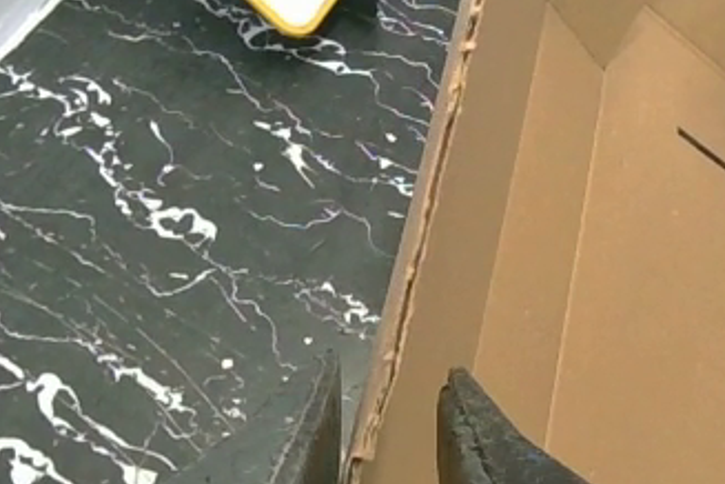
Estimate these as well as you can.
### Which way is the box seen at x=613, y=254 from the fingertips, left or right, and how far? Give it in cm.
Right: 9.4 cm

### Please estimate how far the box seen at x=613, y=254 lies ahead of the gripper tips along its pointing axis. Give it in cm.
16.9 cm

